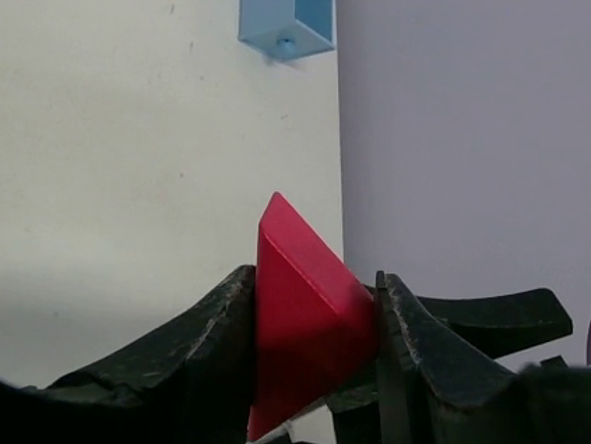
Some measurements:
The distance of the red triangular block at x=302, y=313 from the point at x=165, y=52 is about 42.0 centimeters.
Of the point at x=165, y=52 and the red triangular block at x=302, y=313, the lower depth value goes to the red triangular block at x=302, y=313.
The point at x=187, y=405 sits 8.0 centimeters from the camera.
